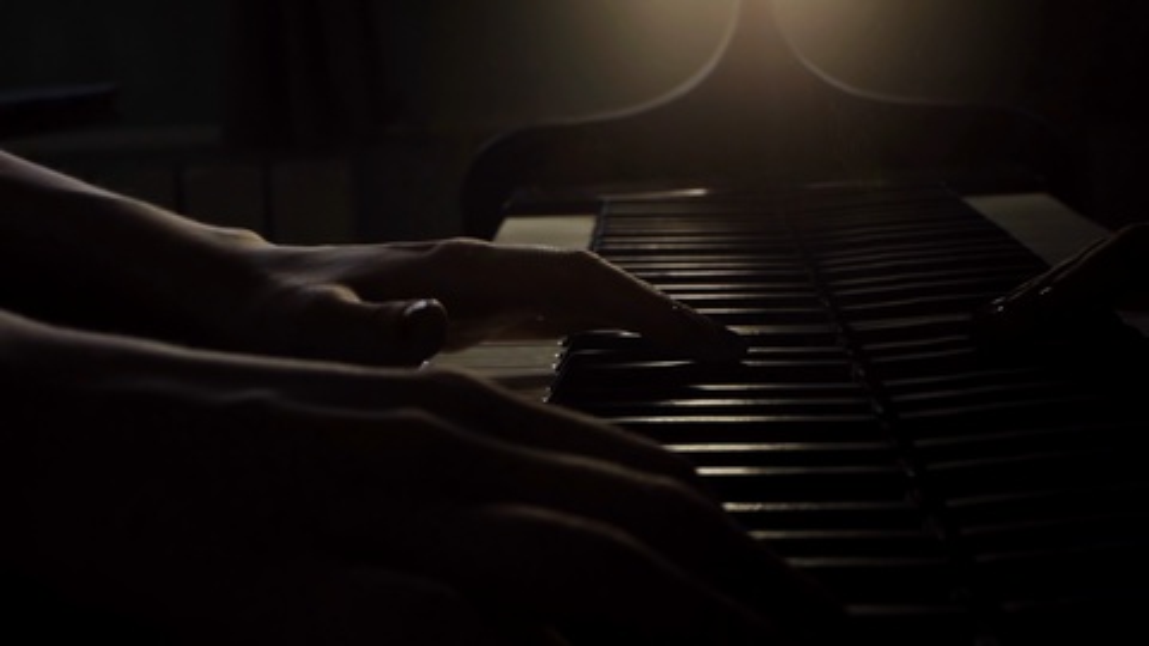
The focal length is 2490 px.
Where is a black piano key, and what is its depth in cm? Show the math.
Pixel: (807, 482)
Endpoints: (700, 474), (908, 486)
Apparent span = √((908 − 700)² + (486 − 474)²) = 208 px
Actual span ≈ 8.5 cm
Distance = focal length × actual span ÷ apparent span = 2490 × 8.5 ÷ 208 = 101.8 cm
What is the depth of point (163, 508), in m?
0.834
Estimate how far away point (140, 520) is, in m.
0.833
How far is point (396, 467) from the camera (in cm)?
84.6
